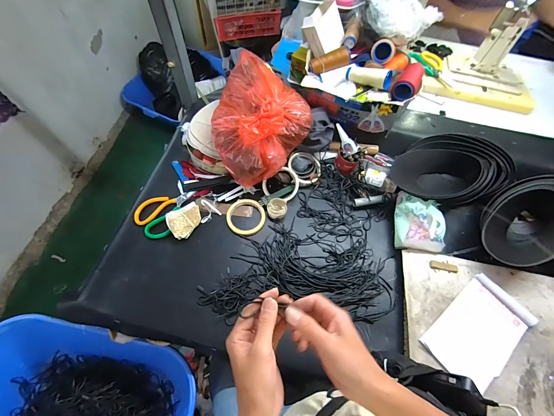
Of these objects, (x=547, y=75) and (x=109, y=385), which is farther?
(x=547, y=75)

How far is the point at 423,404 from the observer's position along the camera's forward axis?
281mm

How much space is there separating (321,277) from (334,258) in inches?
2.49

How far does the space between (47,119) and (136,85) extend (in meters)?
0.562

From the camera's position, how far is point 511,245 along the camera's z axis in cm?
63.5

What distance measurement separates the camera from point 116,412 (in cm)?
62.9

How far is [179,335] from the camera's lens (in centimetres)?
56.4

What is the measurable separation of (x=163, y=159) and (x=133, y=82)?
1.232 m

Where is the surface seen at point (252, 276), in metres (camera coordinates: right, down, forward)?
(-0.055, 0.154, 0.611)

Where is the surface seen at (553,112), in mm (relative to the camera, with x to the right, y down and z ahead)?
(851, -294, 836)

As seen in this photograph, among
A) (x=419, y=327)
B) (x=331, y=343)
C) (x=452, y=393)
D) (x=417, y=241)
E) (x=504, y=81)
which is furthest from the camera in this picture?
(x=504, y=81)

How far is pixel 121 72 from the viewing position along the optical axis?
62.15 inches

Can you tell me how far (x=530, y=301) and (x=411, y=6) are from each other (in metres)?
0.727

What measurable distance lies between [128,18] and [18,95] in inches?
30.84

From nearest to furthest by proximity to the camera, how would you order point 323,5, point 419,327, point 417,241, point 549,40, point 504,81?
1. point 419,327
2. point 417,241
3. point 323,5
4. point 504,81
5. point 549,40

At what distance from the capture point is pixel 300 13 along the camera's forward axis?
846 millimetres

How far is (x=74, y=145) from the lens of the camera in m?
1.402

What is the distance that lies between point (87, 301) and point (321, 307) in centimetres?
52.4

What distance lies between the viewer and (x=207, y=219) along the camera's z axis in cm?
67.0

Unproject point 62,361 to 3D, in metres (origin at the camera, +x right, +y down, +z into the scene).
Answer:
(-0.581, 0.415, 0.736)

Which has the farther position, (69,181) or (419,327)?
(69,181)

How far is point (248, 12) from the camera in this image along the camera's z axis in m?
1.550
